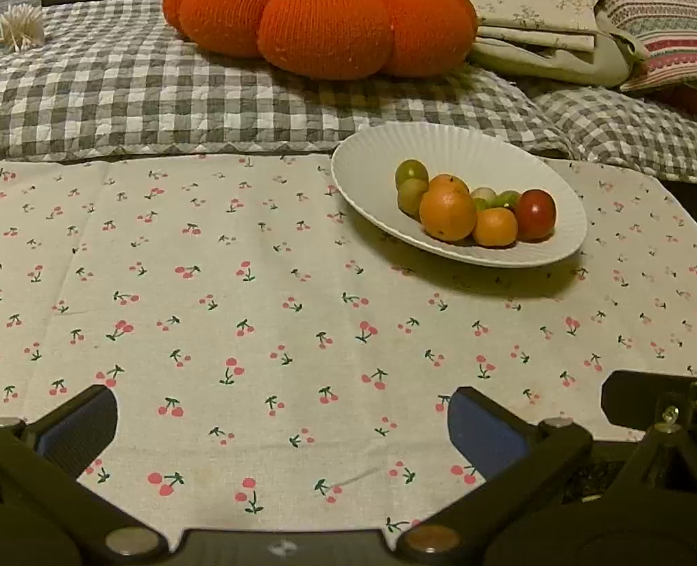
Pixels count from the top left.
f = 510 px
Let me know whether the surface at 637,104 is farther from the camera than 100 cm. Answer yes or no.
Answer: no
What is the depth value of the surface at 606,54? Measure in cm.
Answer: 61.6 cm
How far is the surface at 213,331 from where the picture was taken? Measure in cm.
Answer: 30.3 cm
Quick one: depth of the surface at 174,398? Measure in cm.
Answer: 26.2 cm
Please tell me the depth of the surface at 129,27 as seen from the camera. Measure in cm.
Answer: 61.1 cm
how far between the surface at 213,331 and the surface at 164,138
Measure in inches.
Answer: 8.9 in
